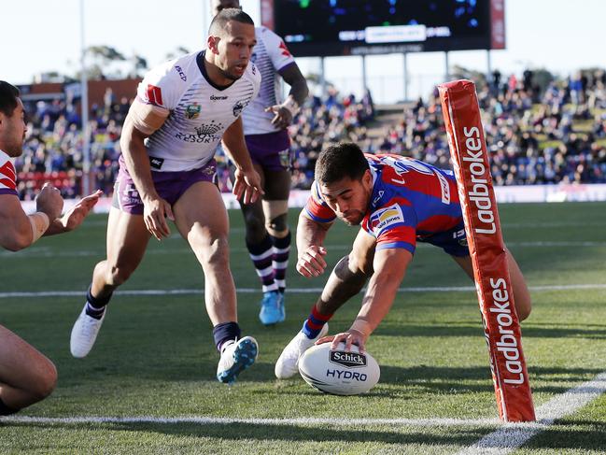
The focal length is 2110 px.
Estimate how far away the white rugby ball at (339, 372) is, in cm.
895.3
